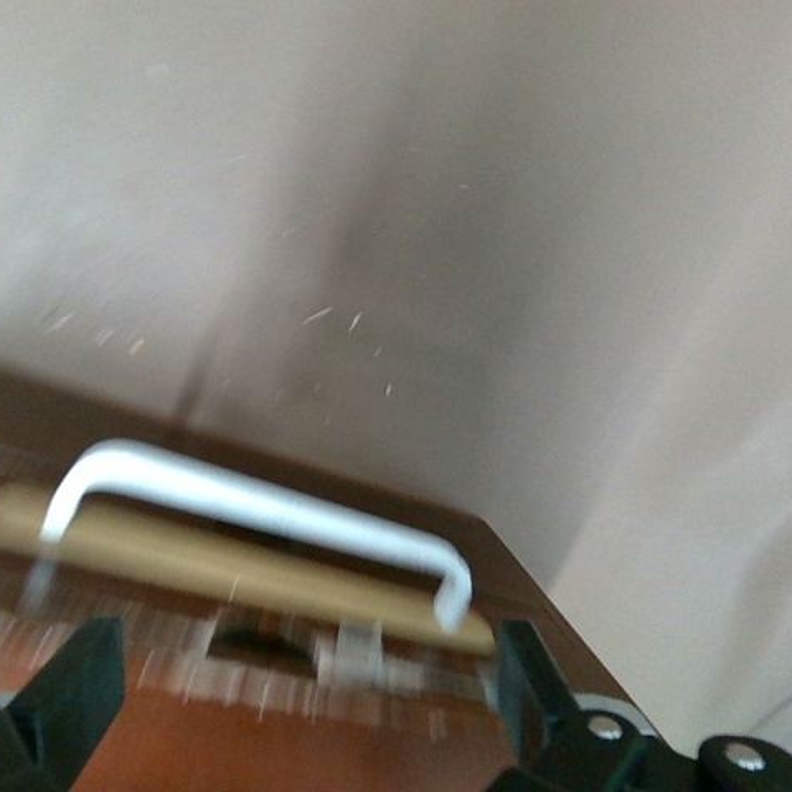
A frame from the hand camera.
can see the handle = 1.
